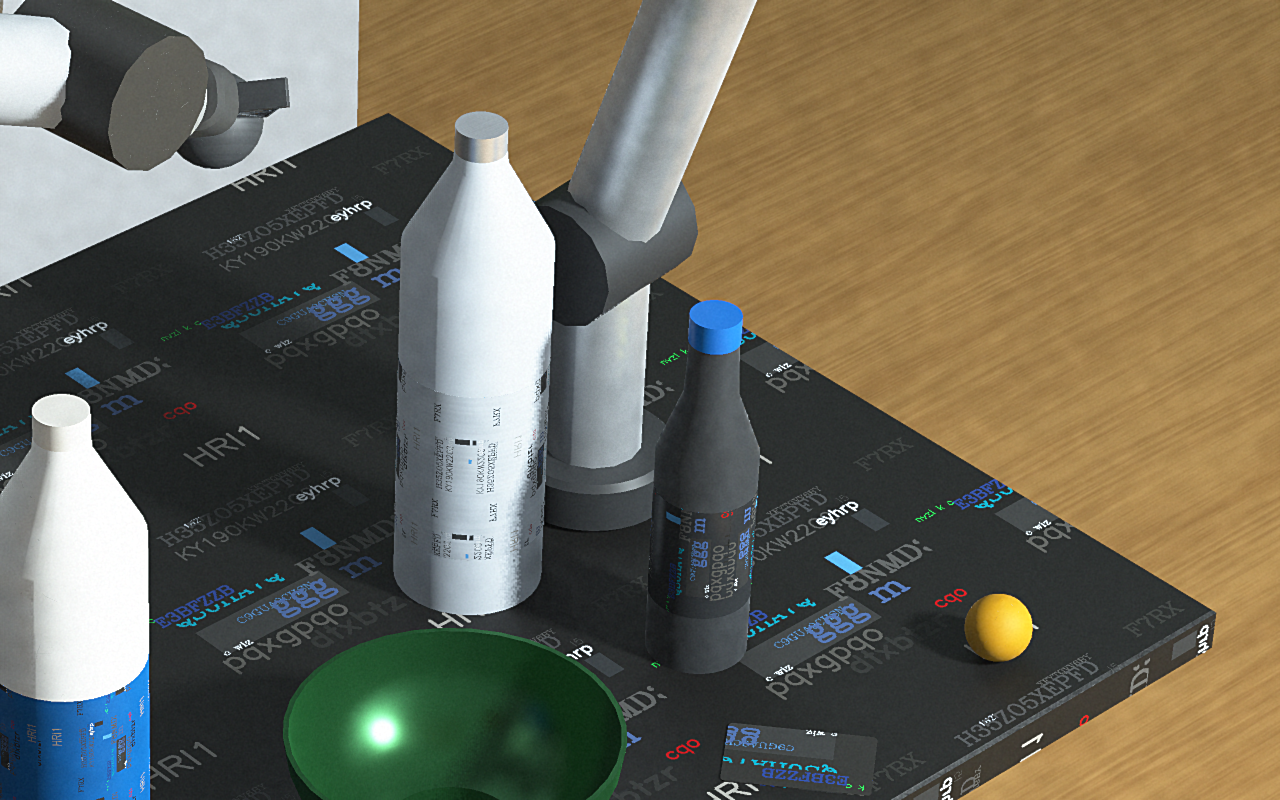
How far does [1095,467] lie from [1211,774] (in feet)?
1.410

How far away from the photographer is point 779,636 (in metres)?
3.188

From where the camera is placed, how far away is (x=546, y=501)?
325.7 cm

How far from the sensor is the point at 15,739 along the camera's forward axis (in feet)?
9.441

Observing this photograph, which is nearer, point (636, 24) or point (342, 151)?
point (636, 24)

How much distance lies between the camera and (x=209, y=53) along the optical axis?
4.803 m

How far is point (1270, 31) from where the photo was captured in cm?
534.4

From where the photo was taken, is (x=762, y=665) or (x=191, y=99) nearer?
(x=191, y=99)

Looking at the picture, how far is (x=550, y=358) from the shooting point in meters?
3.238

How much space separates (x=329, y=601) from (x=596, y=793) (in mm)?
316

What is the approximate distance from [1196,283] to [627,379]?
1806mm

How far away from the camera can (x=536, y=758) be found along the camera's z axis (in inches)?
120.17

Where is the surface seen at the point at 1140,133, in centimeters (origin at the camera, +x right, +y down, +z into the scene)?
(47.8, -25.4, 517.4)

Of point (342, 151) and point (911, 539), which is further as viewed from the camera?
point (342, 151)

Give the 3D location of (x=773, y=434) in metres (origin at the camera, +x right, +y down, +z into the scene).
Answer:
(0.083, 0.021, 3.360)

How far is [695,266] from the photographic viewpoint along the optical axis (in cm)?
494.7

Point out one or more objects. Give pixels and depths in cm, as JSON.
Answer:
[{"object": "card", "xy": [799, 759], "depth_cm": 309.1}]

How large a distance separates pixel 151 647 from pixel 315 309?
37.0 cm
